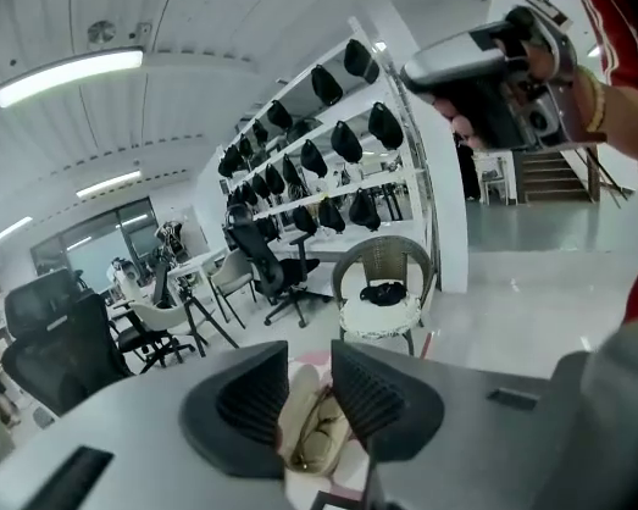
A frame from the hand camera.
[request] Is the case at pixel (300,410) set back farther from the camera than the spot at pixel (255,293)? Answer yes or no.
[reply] no
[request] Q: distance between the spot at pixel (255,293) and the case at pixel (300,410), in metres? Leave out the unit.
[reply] 2.423
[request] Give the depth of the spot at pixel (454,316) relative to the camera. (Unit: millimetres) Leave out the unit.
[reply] 1146
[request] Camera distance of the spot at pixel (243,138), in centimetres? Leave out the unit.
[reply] 148.1
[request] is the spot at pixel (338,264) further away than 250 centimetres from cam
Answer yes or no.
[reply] no
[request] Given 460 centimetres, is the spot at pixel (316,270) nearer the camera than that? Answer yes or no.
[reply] yes
